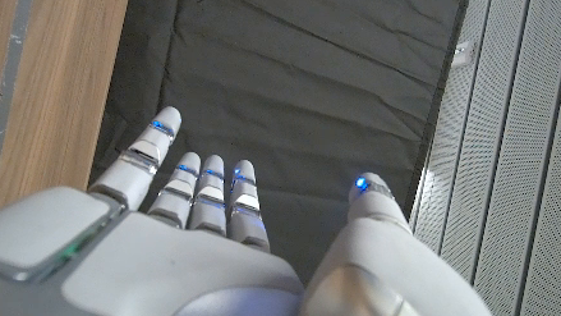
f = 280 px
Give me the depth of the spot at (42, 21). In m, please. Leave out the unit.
0.250
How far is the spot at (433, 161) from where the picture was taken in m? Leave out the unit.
1.728
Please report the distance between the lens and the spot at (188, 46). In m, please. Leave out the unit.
0.596
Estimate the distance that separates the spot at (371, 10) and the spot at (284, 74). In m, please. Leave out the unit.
0.304
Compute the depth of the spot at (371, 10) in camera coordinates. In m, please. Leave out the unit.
0.783
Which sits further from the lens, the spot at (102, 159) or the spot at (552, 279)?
spot at (552, 279)
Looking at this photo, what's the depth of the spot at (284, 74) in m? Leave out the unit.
0.698
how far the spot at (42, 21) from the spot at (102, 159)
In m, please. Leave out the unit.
0.335
